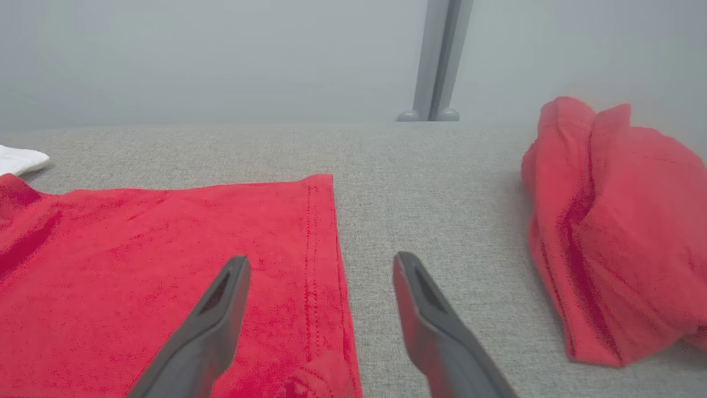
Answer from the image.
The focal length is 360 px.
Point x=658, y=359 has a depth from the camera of 17.5 cm.
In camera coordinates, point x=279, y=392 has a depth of 14.1 cm.
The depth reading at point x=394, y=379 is 15.6 cm.
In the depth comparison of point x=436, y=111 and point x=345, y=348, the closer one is point x=345, y=348.
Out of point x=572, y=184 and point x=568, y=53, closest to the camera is point x=572, y=184.
